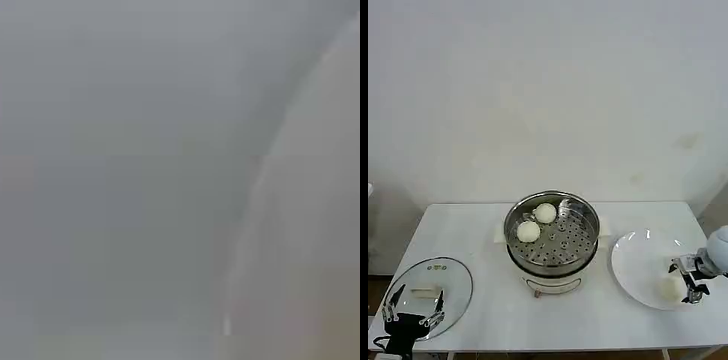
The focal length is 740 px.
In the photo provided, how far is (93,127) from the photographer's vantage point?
27.1 cm

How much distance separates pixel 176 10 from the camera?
10.61 inches

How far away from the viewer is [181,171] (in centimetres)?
26.7

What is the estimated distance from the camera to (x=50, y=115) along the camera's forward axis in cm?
27.3

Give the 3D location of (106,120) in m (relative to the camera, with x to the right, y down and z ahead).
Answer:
(-0.023, -0.020, 0.270)

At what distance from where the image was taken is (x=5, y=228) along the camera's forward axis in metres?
0.272

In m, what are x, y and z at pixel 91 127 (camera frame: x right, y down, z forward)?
(-0.028, -0.017, 0.271)

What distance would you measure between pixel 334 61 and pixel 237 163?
0.050 meters

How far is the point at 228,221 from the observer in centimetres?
26.4

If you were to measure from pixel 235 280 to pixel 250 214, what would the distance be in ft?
0.072

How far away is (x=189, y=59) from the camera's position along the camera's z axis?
26.8 cm

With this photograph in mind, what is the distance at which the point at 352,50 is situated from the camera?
238 millimetres

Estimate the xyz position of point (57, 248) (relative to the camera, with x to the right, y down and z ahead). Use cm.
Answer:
(-3.9, 2.4, 27.0)

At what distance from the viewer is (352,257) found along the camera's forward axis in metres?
0.249
